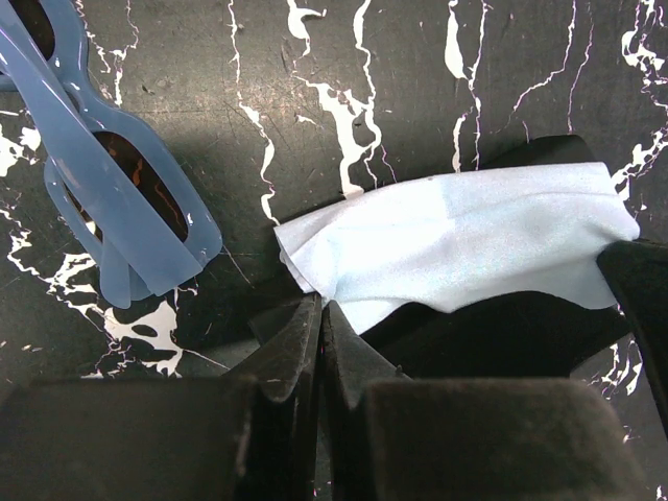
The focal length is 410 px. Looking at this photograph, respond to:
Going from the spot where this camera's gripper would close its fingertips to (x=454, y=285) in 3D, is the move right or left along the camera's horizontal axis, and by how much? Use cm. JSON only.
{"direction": "right", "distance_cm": 4.9}

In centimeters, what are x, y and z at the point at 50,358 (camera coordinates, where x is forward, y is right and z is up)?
(16.1, -10.9, -4.2)

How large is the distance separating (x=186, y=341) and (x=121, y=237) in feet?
0.190

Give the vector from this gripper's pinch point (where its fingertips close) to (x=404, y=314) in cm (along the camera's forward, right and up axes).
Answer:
(3.3, 3.6, -0.8)

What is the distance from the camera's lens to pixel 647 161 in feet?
0.727

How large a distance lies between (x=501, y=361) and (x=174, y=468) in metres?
0.181

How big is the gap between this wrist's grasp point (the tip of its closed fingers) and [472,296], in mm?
57

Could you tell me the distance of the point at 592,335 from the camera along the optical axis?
195 millimetres

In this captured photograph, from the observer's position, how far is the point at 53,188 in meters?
0.144

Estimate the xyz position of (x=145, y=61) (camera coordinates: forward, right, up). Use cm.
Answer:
(14.6, -6.5, 6.9)

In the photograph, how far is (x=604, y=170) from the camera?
155 millimetres

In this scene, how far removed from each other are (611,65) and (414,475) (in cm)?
24.4

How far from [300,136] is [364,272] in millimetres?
63

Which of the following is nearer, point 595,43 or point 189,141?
point 189,141

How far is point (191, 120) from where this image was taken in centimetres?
15.5

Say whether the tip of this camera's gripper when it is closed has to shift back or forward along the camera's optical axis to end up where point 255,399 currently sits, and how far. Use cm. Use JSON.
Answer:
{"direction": "back", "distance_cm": 11.1}

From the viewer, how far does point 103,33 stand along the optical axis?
5.53 inches

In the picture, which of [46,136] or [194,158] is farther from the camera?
[194,158]

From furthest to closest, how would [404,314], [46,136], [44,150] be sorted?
[404,314] → [44,150] → [46,136]

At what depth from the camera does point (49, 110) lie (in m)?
0.117

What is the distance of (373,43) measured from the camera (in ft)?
0.546

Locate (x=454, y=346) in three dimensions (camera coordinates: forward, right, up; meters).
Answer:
(0.185, 0.058, -0.042)

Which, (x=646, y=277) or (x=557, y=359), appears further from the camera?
(x=557, y=359)

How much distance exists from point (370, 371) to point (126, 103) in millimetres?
130

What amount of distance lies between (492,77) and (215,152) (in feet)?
0.419

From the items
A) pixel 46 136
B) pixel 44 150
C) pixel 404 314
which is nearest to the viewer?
pixel 46 136

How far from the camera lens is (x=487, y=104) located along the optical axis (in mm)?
187
